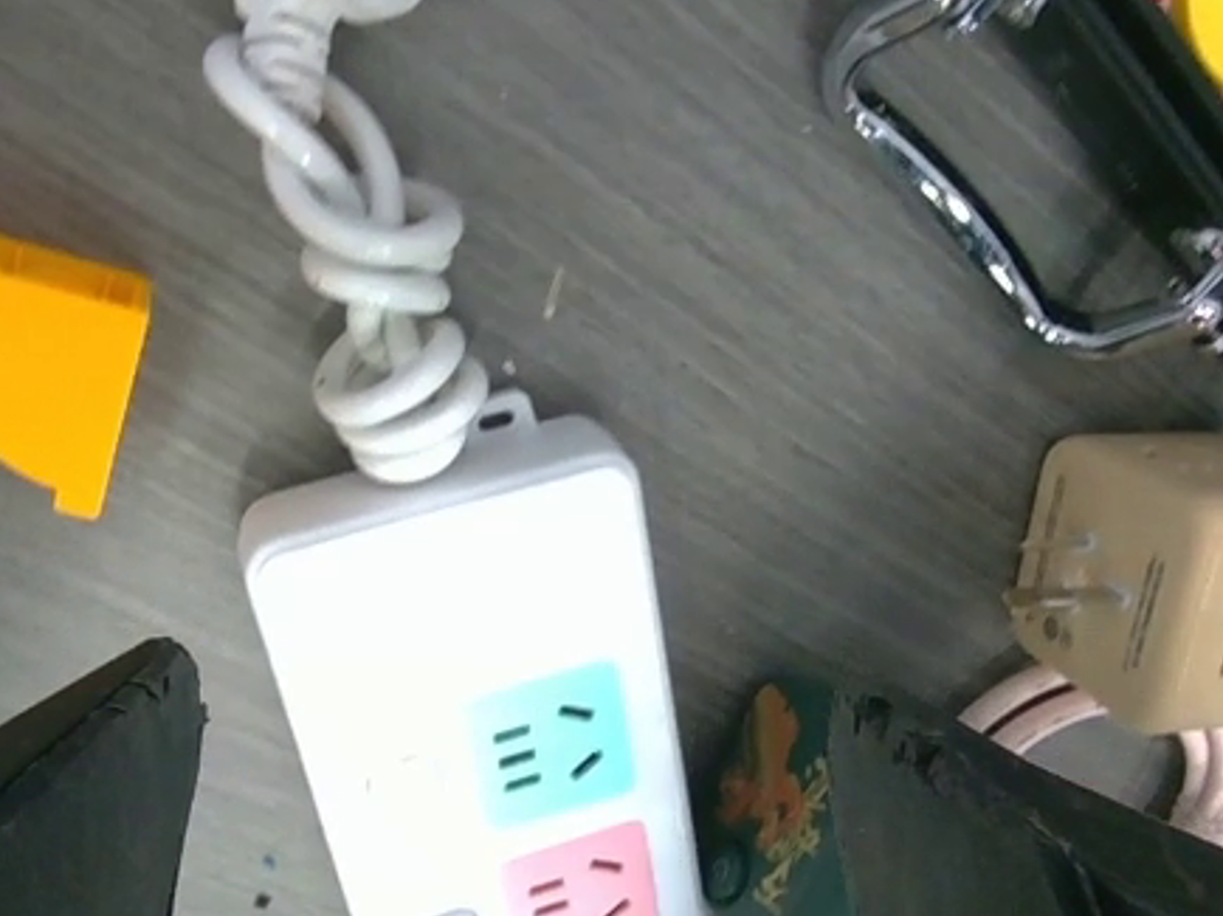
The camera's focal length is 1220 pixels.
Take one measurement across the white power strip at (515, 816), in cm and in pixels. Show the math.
Real size: about 7.8 cm
Opposite edges: (330, 846), (687, 789)
Size in pixels = sqrt((687 - 330)^2 + (846 - 789)^2) = 362 px
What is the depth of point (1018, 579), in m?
0.308
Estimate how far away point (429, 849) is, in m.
0.258
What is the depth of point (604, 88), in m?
0.240
